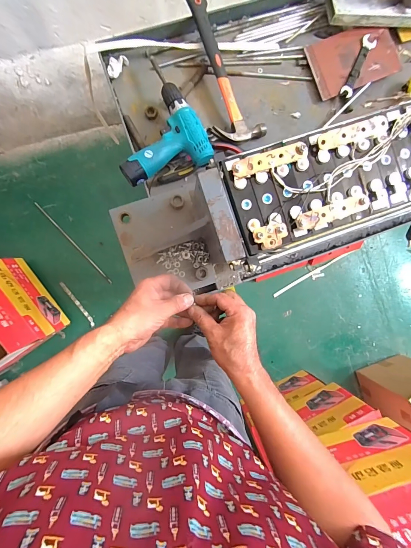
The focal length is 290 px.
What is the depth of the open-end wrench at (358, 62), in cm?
68.8
